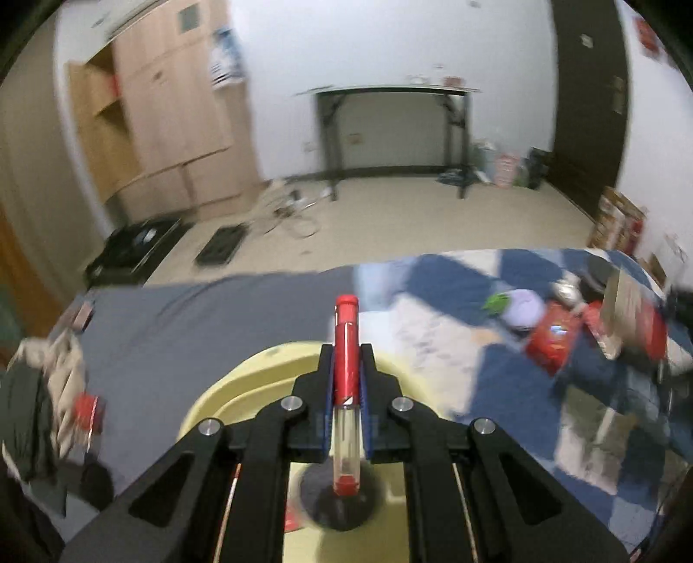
lens-to-surface at [225, 287] distance (meters) ... 0.4
the surface at [121, 238] distance from viewpoint (meters) ... 1.3
distance from camera to the surface at [419, 81] (meters) ... 1.2
the surface at [134, 318] or the surface at [148, 193] in front ... surface at [134, 318]
